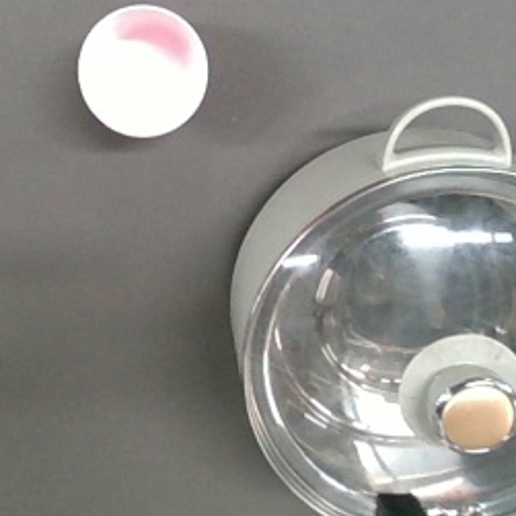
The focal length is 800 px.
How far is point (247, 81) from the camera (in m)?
0.55
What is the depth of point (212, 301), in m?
0.59
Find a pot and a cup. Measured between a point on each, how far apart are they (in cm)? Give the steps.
Pot: at (445, 356), depth ≈ 42.2 cm
Cup: at (142, 70), depth ≈ 51.3 cm
Offset in the image plane ≈ 23.7 cm
Depth offset = 51.3 - 42.2 = 9.1 cm
Distance = sqrt(offset in the image plane^2 + depth offset^2) = sqrt(23.7^2 + 9.1^2) = 25.4 cm
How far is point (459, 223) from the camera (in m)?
0.51
